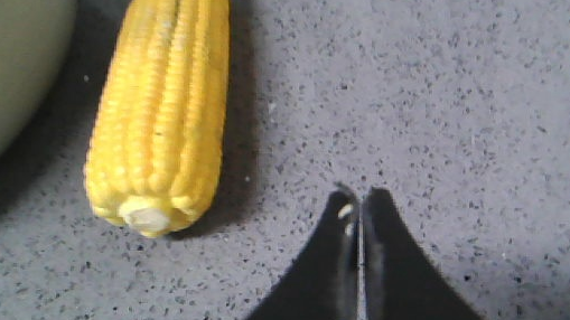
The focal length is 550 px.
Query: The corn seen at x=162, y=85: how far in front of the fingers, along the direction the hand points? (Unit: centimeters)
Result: 10.1 centimeters.
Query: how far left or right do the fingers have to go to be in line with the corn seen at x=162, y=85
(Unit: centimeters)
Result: Something like 7.5 centimeters to the left.
